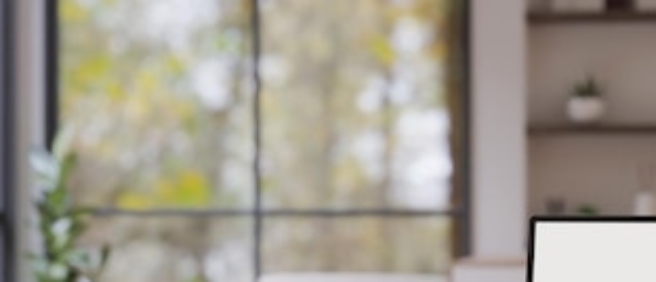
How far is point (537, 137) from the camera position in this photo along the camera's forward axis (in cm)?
791

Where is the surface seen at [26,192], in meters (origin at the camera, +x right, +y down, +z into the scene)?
(-1.34, 0.23, 8.59)

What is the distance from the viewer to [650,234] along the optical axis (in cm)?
323

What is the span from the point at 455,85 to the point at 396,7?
419 millimetres

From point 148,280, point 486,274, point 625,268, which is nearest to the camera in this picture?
point 625,268

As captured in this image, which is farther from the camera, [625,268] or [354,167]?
[354,167]

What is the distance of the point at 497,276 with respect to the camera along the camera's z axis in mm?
7189

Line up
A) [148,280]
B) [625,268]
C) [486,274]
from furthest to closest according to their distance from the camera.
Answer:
1. [148,280]
2. [486,274]
3. [625,268]

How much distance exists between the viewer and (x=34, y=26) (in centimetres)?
856

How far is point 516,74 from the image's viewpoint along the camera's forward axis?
776cm

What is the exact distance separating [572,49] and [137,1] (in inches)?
77.8

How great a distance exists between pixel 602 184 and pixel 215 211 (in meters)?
1.73

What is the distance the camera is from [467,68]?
807 cm

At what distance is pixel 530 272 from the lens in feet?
10.6

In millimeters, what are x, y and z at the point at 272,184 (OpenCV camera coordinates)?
(-244, 189, 8384)

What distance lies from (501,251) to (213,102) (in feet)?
4.91

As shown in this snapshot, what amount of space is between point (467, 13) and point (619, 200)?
103 cm

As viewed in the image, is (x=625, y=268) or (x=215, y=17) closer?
(x=625, y=268)

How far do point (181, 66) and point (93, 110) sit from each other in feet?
1.52

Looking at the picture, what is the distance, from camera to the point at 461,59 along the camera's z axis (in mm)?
8130

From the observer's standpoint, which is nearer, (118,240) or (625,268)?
(625,268)

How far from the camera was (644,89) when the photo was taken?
7824mm

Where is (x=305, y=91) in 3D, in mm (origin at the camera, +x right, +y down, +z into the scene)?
(-95, -215, 8314)
